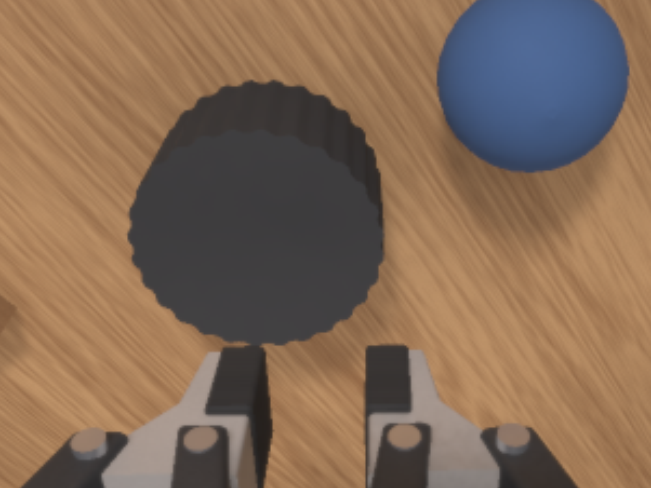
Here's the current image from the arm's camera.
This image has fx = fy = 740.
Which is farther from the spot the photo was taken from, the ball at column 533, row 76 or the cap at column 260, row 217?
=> cap
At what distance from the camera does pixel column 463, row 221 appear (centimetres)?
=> 19.4
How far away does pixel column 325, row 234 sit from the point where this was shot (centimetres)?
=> 16.2
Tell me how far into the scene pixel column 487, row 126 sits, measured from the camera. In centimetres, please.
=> 14.2
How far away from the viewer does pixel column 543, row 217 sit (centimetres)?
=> 19.2
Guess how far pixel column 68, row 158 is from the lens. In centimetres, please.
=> 18.9
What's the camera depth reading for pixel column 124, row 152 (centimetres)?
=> 18.7
